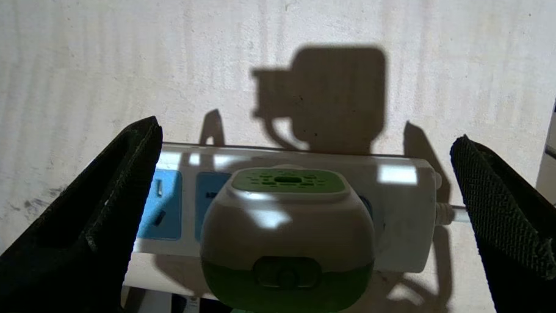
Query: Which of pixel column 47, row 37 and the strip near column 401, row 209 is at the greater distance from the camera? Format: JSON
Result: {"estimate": "pixel column 47, row 37"}
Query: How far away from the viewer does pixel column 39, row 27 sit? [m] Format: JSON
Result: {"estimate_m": 0.233}
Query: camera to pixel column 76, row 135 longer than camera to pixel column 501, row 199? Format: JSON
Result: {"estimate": true}
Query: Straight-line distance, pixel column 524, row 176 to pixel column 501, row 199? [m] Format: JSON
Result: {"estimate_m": 0.162}
